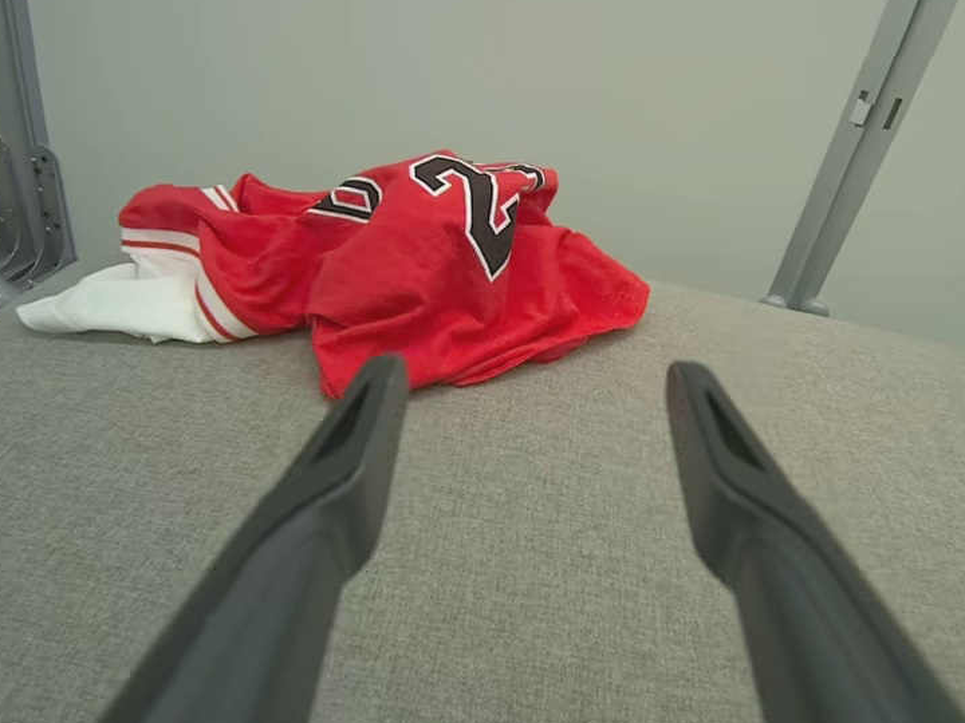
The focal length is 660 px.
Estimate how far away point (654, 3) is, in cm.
62.0
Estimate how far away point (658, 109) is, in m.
0.68
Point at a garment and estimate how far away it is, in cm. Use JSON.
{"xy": [417, 261], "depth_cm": 28.9}
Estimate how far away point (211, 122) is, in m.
0.70
